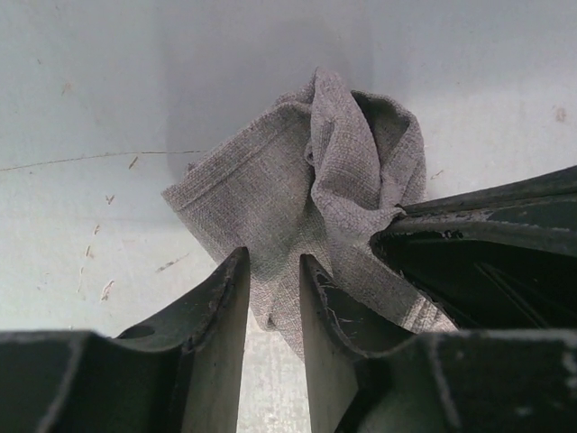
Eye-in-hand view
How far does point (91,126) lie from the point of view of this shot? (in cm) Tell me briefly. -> Estimated at 15.4 cm.
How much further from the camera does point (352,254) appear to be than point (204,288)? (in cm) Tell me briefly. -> Roughly 2.5 cm farther from the camera.
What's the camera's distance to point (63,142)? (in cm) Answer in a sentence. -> The depth is 15.5 cm.
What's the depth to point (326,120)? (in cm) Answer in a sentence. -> It's about 12.2 cm away.
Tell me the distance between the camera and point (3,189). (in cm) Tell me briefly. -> About 15.9 cm from the camera.
